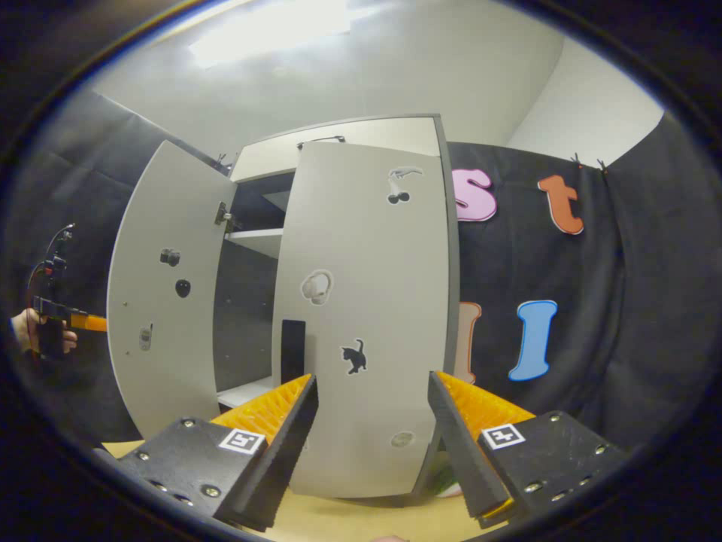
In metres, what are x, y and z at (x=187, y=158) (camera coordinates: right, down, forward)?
(-0.370, -0.273, 0.362)

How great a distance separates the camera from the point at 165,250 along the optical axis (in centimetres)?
35.0

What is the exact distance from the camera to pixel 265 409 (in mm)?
97

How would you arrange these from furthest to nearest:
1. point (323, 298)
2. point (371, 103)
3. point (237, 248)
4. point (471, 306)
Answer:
1. point (371, 103)
2. point (471, 306)
3. point (237, 248)
4. point (323, 298)

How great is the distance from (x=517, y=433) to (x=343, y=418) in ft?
1.155

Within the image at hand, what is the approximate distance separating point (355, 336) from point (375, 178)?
11.70 inches

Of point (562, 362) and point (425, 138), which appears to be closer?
point (425, 138)

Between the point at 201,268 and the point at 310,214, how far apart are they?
11.59 inches

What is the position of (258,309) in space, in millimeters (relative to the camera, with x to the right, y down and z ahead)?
(-309, 128, 671)

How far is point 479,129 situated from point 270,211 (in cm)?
229.2

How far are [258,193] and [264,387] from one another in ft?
2.082

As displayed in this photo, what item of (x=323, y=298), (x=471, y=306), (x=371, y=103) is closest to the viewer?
(x=323, y=298)

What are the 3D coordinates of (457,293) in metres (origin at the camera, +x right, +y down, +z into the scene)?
(0.152, 0.041, 0.356)

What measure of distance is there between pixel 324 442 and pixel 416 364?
0.237m

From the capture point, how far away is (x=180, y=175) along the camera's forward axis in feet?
1.166

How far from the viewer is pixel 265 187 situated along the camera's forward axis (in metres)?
0.576

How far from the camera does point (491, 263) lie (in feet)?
2.340

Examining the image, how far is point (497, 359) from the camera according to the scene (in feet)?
2.170

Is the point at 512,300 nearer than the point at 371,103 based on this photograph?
Yes

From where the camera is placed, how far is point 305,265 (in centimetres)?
37.0

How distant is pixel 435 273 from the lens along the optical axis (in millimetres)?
360

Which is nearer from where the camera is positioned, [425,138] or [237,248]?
[425,138]

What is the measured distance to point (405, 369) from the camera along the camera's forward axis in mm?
338
